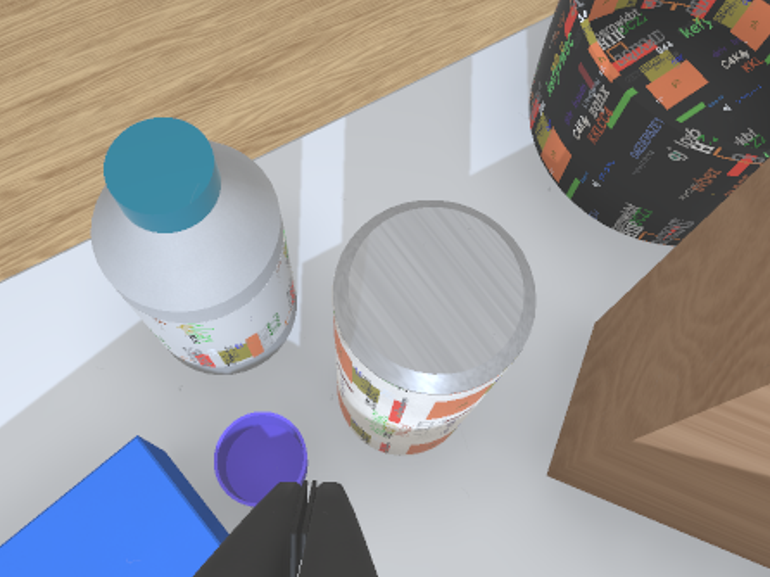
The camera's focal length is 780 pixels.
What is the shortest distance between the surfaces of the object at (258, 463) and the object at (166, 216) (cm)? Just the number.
2.2

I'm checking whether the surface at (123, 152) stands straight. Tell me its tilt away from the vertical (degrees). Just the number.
90

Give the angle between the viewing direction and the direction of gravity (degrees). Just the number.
19

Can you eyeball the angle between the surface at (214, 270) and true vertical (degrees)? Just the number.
34

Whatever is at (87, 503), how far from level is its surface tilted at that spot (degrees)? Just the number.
0

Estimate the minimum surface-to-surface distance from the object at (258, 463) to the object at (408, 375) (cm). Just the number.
1.8

